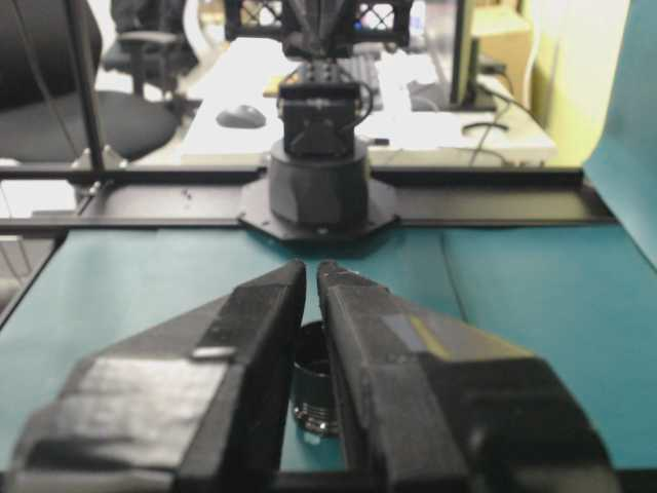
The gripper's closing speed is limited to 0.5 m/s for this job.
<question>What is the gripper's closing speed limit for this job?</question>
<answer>The closing speed limit is 0.5 m/s.</answer>
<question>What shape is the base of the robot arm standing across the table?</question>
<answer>Round, like a short cylinder.</answer>
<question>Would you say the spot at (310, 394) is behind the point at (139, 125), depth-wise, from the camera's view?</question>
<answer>Nope.</answer>
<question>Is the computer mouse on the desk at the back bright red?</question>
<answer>No, it's dark grey.</answer>
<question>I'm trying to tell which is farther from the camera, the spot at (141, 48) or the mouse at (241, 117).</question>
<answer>I think the spot at (141, 48).</answer>
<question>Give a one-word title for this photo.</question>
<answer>Workspace</answer>
